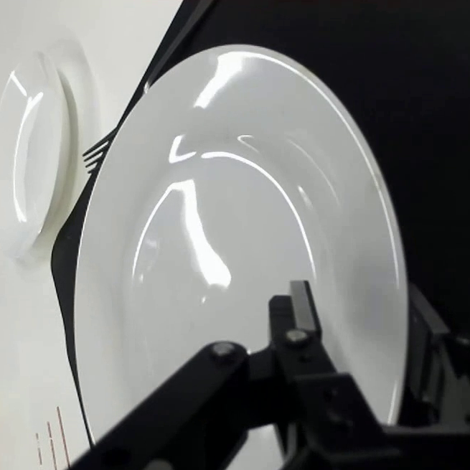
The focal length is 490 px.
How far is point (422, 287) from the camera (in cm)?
17.7
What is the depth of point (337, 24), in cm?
21.3
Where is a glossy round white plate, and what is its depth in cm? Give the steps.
Location: (29, 138)
Endpoints: (12, 256), (43, 53)
Span in the image = sqrt((43 - 12)^2 + (256 - 53)^2) = 205 px
Real span ≈ 18.8 cm
Distance = focal length * real span / span in the image = 490 * 18.8 / 205 = 44.9 cm
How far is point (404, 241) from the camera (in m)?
0.18
